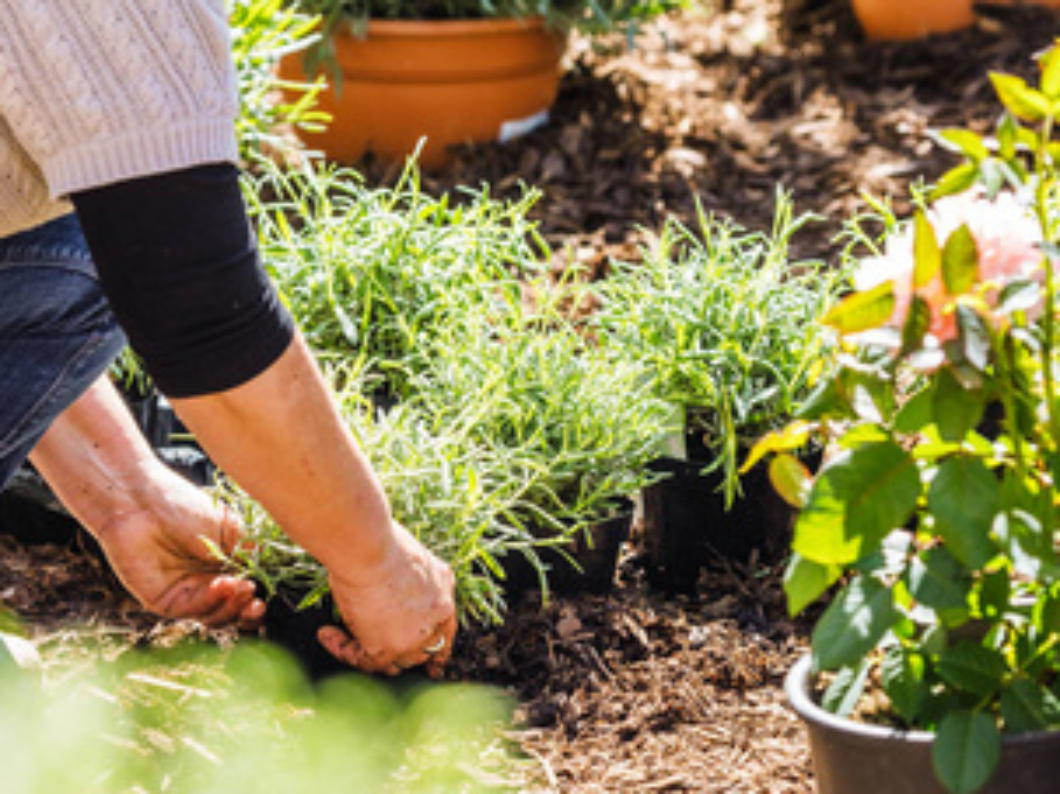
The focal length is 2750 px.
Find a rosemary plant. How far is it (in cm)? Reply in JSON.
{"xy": [722, 330], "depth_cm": 237.9}
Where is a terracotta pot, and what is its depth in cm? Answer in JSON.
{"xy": [432, 85], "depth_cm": 342.9}
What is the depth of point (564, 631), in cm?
227.6
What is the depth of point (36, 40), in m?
1.66
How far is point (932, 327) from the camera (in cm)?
153.5
